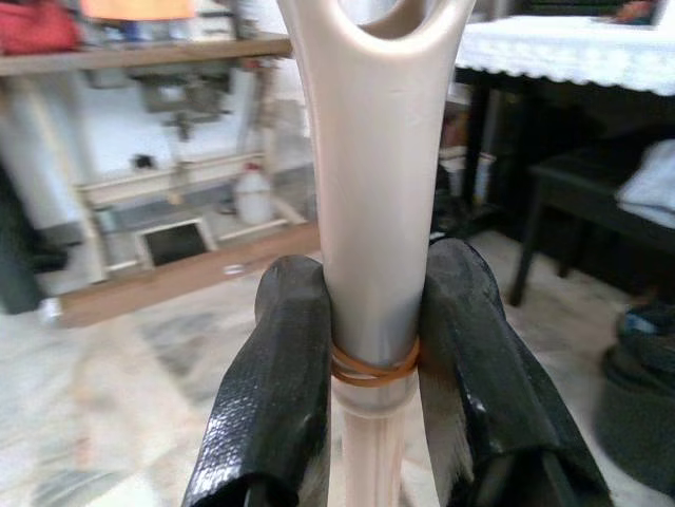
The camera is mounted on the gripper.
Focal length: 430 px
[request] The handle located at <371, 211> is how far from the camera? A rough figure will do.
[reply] The camera is 7 cm from the handle located at <371, 211>.
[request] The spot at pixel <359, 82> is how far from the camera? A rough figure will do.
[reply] The camera is 6 cm from the spot at pixel <359, 82>.
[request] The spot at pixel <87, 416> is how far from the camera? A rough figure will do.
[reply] The camera is 97 cm from the spot at pixel <87, 416>.
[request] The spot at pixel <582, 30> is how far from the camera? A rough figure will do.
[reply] The camera is 98 cm from the spot at pixel <582, 30>.
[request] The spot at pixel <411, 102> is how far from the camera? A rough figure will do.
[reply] The camera is 6 cm from the spot at pixel <411, 102>.
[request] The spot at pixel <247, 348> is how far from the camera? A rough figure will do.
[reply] The camera is 7 cm from the spot at pixel <247, 348>.
